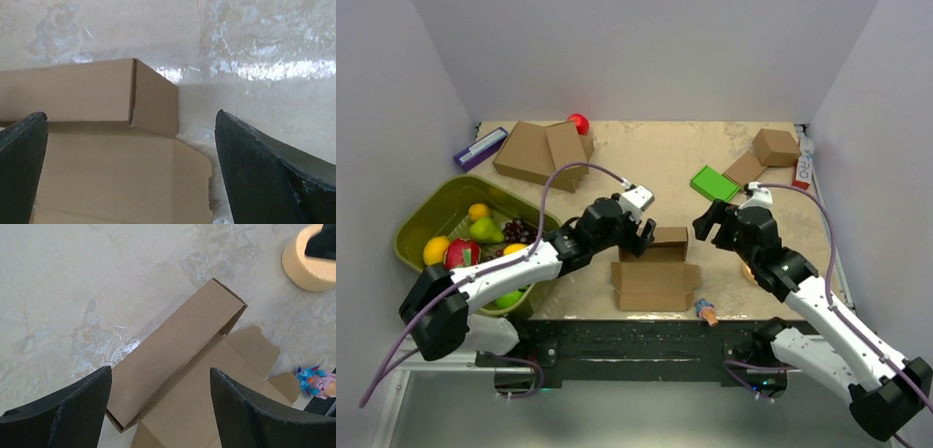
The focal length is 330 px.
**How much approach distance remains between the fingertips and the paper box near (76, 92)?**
7.7 cm.

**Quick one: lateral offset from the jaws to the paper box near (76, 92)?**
Left 4.3 cm.

